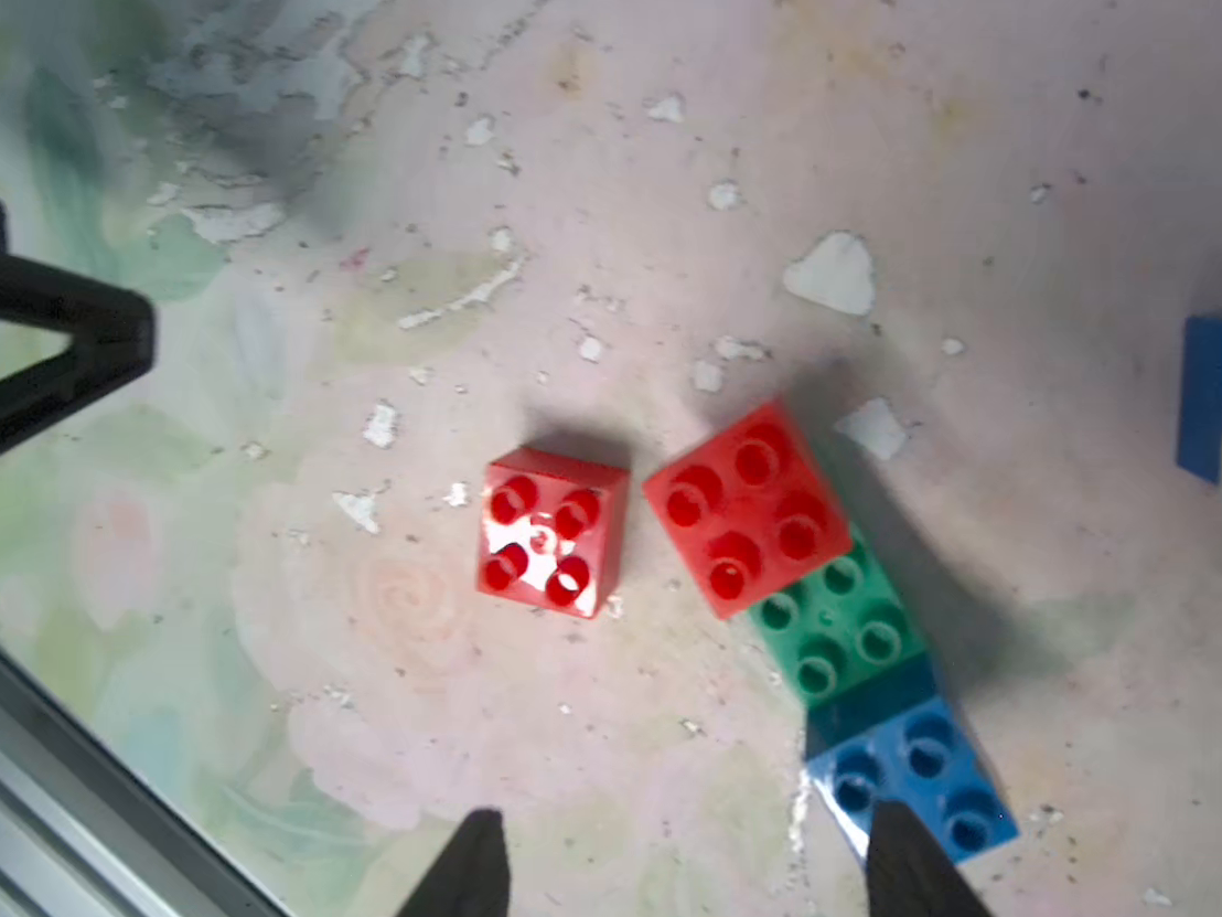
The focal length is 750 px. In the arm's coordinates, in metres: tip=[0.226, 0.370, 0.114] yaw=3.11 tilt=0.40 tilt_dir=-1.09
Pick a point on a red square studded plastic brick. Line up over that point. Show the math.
Red square studded plastic brick: pixel (750, 514)
Where the gripper would land: (734, 618)
Gap right in the image ~ 0.003 m
Gap up in the image ~ 0.022 m
Image right, in the arm's axes = (cos(yaw), sin(yaw)) = (cos(3.11), sin(3.11)) = (-1.000, 0.032)
Image up, in the arm's axes = (-sin(yaw), cos(yaw)) = (-0.032, -1.000)
Move = gap right * image right + gap up * image up = 0.003 * (-1.000, 0.032) + 0.022 * (-0.032, -1.000) = (-0.004, -0.022) m
New position = tip + move = (0.226, 0.370) + (-0.004, -0.022) = (0.222, 0.348) m
Length of the move = sqrt((-0.004)**2 + (-0.022)**2) = 0.022 m
Lined up before moving (within 0.02 m)? 0.022 >= 0.02, so no
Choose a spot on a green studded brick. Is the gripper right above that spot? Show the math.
Green studded brick: pixel (838, 629)
Where the gripper would land: (734, 618)
Gap right in the image ~ 0.022 m
Gap up in the image ~ -0.003 m
Image right, in the arm's axes = (cos(yaw), sin(yaw)) = (cos(3.11), sin(3.11)) = (-1.000, 0.032)
Image up, in the arm's axes = (-sin(yaw), cos(yaw)) = (-0.032, -1.000)
Move = gap right * image right + gap up * image up = 0.022 * (-1.000, 0.032) + (-0.003) * (-0.032, -1.000) = (-0.022, 0.004) m
New position = tip + move = (0.226, 0.370) + (-0.022, 0.004) = (0.204, 0.374) m
Length of the move = sqrt((-0.022)**2 + 0.004**2) = 0.022 m
Lined up (within 0.02 m)? 0.022 >= 0.02, so no
